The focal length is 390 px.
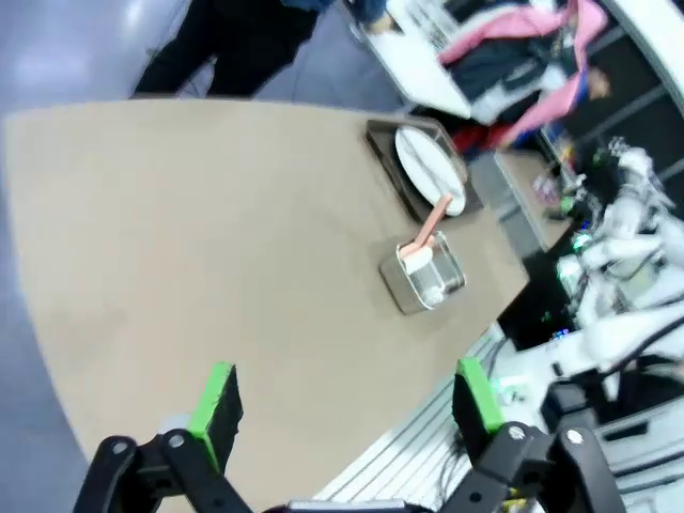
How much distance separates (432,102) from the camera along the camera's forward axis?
132.0 centimetres

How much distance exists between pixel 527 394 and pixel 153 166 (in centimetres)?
106.3

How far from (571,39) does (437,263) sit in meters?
1.561

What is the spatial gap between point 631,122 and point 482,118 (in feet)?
10.197

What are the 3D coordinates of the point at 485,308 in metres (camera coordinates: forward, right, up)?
(0.866, 0.339, -0.107)

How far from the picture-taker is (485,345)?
1082 mm

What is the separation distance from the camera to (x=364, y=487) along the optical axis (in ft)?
2.046

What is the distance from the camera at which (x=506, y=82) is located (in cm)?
171.7

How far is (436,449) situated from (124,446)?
0.818 metres

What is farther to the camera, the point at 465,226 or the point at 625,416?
the point at 625,416

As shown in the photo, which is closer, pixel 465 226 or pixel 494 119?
pixel 465 226

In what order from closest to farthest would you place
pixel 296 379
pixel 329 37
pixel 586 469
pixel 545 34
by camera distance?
pixel 586 469, pixel 296 379, pixel 545 34, pixel 329 37

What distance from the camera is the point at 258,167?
0.593 meters

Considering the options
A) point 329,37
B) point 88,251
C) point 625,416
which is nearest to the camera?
point 88,251

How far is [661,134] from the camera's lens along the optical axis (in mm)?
3180

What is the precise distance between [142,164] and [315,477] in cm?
46.1

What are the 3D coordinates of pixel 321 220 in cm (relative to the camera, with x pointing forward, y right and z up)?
(63.4, -3.3, 6.9)

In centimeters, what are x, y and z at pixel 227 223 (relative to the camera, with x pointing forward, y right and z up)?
(51.2, -15.6, 5.3)

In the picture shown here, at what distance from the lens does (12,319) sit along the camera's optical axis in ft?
2.941

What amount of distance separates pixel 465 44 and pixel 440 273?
165.2 cm

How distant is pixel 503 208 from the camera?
199.2 cm

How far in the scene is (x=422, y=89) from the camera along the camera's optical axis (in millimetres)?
1317

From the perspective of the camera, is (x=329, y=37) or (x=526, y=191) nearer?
(x=526, y=191)
